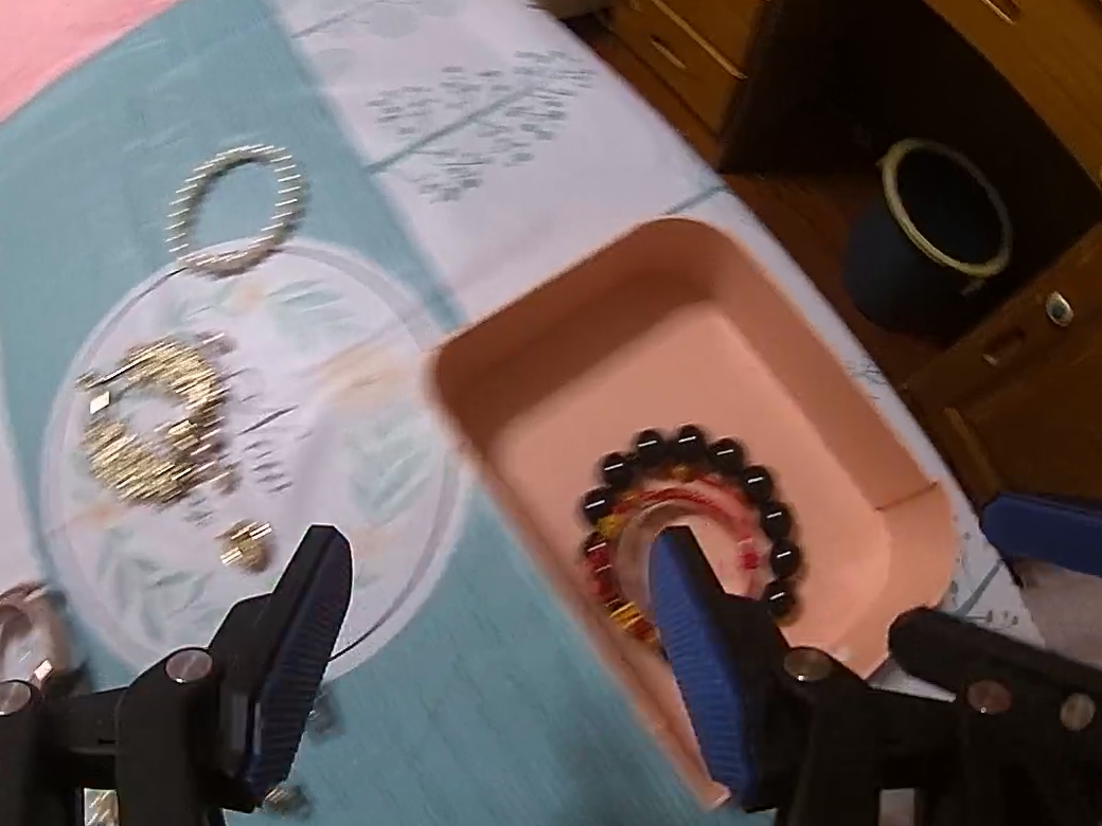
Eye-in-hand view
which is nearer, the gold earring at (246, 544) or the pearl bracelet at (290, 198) the gold earring
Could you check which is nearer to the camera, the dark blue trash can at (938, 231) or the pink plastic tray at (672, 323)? the pink plastic tray
